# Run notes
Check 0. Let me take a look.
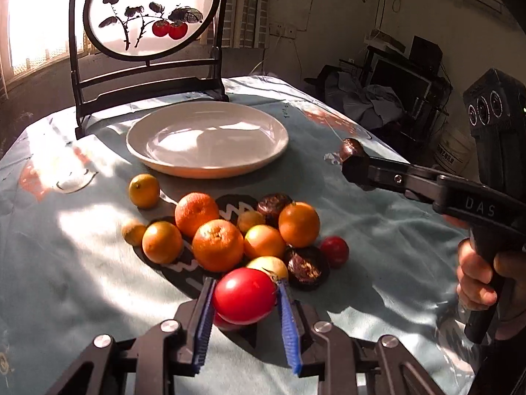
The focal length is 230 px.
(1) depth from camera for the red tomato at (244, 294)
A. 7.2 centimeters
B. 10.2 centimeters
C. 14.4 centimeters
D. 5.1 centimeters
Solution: B
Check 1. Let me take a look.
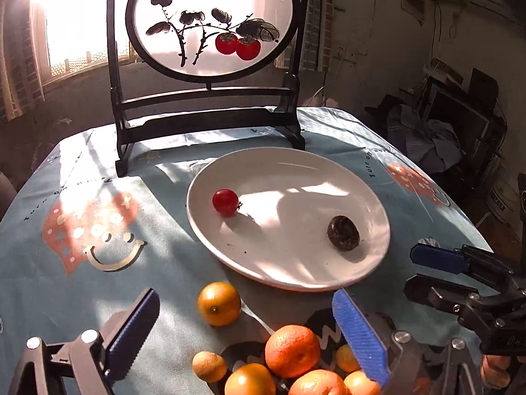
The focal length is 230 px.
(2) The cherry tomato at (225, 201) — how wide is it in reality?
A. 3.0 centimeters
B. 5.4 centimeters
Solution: A
